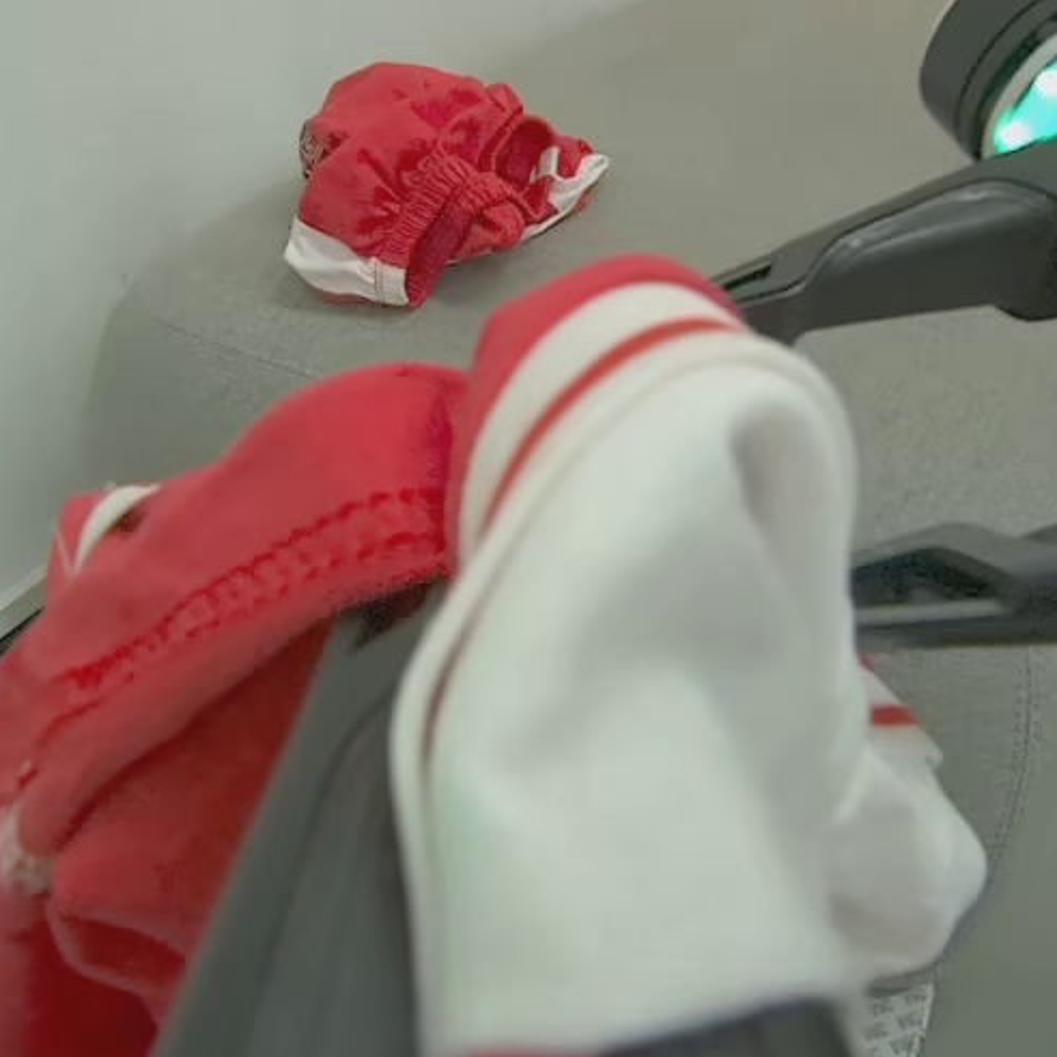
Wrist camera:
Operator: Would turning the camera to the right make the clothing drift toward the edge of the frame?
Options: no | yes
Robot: no
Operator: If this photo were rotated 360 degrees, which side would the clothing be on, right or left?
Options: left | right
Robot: right
